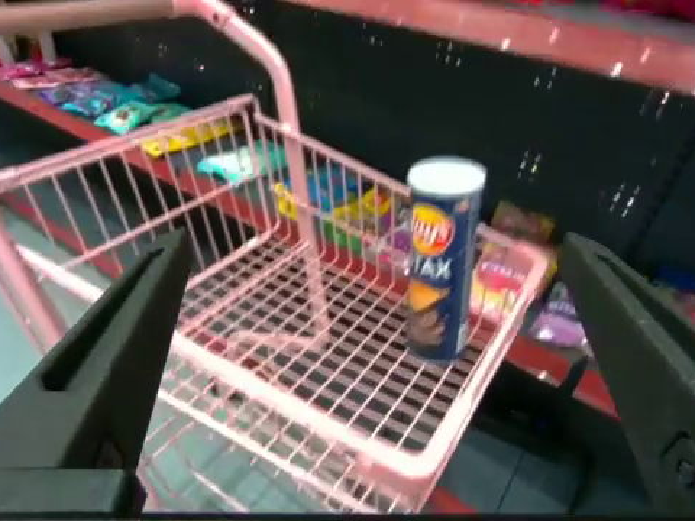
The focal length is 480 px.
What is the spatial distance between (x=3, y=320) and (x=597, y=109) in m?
1.587

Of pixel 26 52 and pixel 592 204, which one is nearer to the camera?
pixel 592 204

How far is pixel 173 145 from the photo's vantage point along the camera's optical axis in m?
1.121

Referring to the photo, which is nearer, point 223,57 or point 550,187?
point 550,187

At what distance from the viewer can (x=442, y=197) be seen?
41.3 cm

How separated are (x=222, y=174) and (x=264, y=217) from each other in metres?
0.148

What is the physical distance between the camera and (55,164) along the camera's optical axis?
489mm

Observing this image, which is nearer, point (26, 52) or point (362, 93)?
point (362, 93)

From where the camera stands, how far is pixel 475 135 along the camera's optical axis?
91.3 centimetres

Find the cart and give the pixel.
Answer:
(112,145)

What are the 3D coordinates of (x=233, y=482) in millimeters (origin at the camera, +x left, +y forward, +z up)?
(240, 983, -473)

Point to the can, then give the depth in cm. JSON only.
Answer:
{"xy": [442, 261], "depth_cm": 44.7}

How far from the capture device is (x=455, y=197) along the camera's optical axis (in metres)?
0.411

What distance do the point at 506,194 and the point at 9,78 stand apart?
1469 mm

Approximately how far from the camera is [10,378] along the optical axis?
47.63 inches

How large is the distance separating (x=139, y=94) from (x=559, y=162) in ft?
3.639

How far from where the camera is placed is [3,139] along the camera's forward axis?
2056 mm

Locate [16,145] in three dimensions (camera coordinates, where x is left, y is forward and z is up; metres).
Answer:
(1.437, 2.026, 0.500)

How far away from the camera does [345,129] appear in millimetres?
1067
